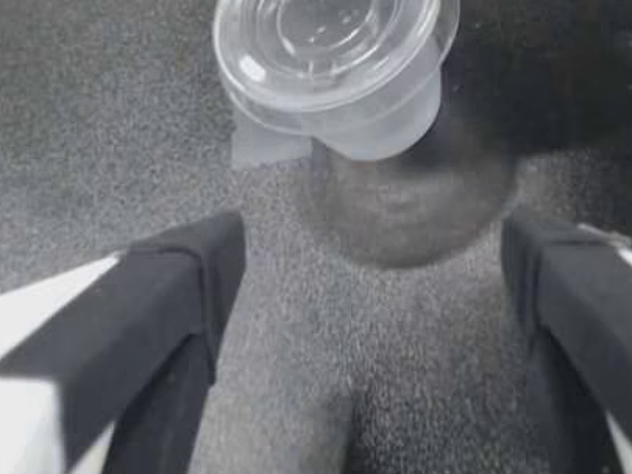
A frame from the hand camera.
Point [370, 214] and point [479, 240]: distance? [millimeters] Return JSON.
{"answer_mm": 23}
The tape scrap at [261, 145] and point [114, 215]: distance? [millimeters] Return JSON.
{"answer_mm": 35}
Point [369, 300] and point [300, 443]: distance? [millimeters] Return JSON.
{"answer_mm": 29}
